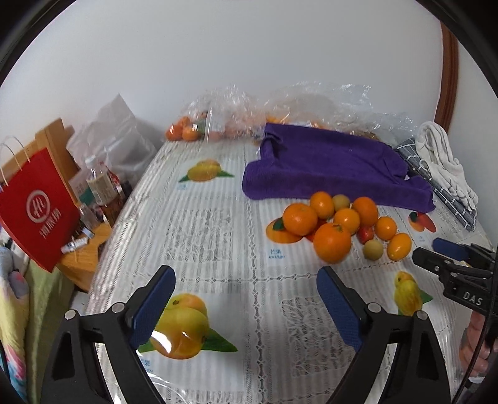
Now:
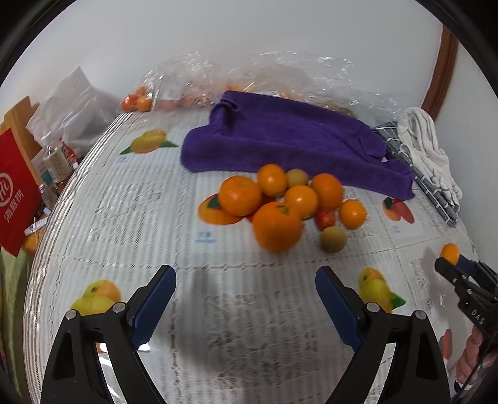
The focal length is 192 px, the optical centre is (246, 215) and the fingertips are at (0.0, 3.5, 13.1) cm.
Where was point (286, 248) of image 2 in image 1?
[340, 258]
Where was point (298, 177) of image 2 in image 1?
[341, 201]
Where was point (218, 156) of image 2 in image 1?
[274, 185]
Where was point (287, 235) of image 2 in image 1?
[341, 249]
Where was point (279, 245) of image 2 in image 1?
[335, 257]
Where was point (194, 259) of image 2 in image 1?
[269, 271]
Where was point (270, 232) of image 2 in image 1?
[328, 247]
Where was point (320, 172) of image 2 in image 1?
[359, 195]
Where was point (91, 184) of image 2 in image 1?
[154, 208]
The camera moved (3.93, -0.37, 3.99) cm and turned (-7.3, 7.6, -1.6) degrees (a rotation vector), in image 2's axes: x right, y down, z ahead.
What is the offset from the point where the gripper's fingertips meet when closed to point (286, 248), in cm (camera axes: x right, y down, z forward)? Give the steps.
Same point in image 1: (340, 258)
Lens distortion: too large to triangulate
Depth by eye ≈ 15.1 cm
Right of the camera ≈ 3.3 cm
Down from the camera ≈ 2.6 cm
From the fingertips = (right, down, depth) - fingertips = (3.3, 2.6, 15.1) - (0.0, 3.5, 13.1) = (3.3, -0.9, 2.0) cm
Would the fingertips close on that exact spot? no
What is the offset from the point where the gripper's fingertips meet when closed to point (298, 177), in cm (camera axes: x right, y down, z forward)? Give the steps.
Same point in image 1: (341, 201)
Lens distortion: too large to triangulate
Depth by eye ≈ 20.0 cm
Right of the camera ≈ 5.6 cm
Down from the camera ≈ -4.2 cm
From the fingertips = (right, down, depth) - fingertips = (5.6, -4.2, 20.0) - (0.0, 3.5, 13.1) = (5.6, -7.7, 6.9) cm
Would the fingertips close on that exact spot? no
